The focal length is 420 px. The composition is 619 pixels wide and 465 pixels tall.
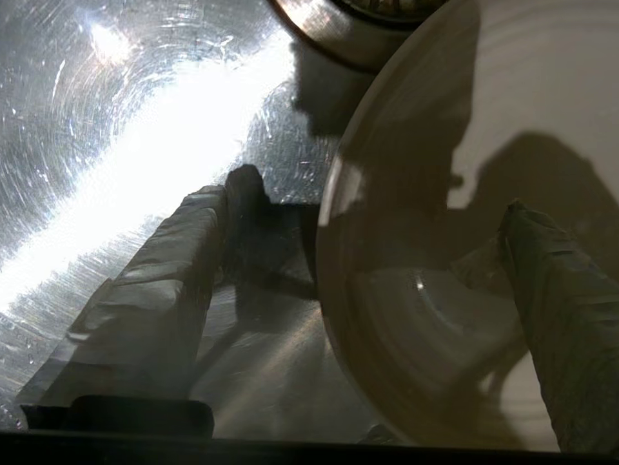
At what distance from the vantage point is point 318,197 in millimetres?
156

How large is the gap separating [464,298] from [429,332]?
0.75 inches

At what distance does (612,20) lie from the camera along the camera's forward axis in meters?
0.133

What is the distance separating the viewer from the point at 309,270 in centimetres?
16.6

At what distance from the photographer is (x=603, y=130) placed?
0.476 ft

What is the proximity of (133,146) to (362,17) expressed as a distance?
0.295ft

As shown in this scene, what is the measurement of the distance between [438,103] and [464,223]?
1.79 inches

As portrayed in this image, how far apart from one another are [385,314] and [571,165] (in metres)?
0.088

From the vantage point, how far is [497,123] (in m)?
0.141

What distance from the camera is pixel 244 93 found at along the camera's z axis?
0.477ft

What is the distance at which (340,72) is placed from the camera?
14.3 cm

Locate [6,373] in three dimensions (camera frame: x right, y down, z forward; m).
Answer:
(-0.120, 0.056, 0.168)

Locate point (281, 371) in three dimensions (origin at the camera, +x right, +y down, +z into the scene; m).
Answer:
(-0.012, 0.059, 0.178)

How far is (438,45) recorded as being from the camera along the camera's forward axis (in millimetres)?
128

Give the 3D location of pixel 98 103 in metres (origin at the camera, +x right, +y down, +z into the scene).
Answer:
(-0.071, -0.043, 0.142)

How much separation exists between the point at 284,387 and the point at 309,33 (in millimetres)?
140

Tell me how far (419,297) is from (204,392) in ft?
0.327

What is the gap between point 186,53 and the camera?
14.0 centimetres
